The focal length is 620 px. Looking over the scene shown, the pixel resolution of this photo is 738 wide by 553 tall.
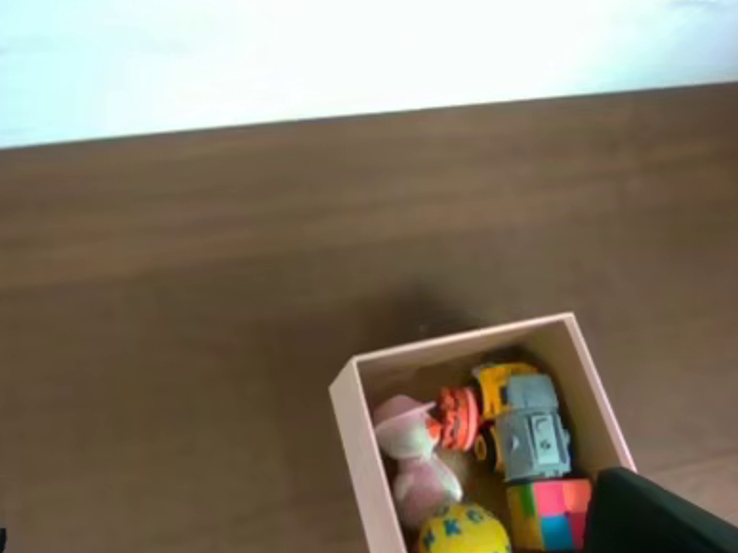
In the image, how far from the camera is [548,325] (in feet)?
1.690

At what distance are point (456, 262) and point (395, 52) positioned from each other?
21.1 cm

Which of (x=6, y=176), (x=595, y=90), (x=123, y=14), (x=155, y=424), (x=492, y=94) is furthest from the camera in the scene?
(x=595, y=90)

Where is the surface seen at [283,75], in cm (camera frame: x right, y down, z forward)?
(-8.3, -19.2, 58.7)

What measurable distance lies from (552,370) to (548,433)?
0.059 meters

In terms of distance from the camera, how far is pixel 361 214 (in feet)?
2.060

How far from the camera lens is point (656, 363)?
0.632 metres

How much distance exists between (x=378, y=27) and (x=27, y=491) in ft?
1.623

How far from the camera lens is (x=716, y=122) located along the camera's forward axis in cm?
77.8

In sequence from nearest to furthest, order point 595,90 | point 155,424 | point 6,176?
1. point 155,424
2. point 6,176
3. point 595,90

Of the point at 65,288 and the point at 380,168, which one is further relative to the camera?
the point at 380,168

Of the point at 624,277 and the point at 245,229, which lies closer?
the point at 245,229

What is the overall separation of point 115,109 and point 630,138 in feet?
1.848

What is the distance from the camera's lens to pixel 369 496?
18.75 inches

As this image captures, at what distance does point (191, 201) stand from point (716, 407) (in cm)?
54.3

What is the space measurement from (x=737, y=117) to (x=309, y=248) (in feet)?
1.813

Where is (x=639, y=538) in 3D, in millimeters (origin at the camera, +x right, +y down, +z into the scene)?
(36, 35, 86)

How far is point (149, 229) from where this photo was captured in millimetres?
573

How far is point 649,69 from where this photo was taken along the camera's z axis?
2.434 ft

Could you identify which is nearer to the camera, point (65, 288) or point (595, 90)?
point (65, 288)

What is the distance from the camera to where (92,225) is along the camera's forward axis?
0.562 m

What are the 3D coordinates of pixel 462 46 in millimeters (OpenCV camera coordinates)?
(89, -224, 618)

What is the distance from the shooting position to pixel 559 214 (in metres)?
0.678
